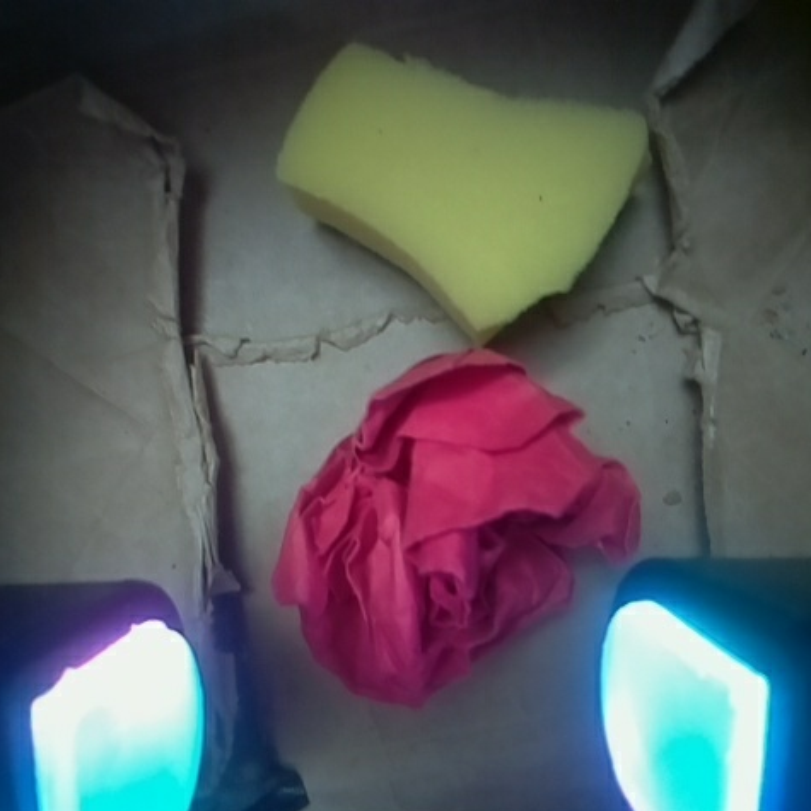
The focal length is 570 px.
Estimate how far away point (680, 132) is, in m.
0.11
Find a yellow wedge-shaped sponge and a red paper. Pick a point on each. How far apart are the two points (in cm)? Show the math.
Yellow wedge-shaped sponge: at (463, 178), depth ≈ 8.9 cm
Red paper: at (444, 521), depth ≈ 7.4 cm
Offset in the image plane ≈ 5.2 cm
Depth offset = 8.9 - 7.4 = 1.5 cm
Distance = sqrt(offset in the image plane^2 + depth offset^2) = sqrt(5.2^2 + 1.5^2) = 5.4 cm
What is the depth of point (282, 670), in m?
0.12
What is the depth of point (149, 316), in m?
0.12
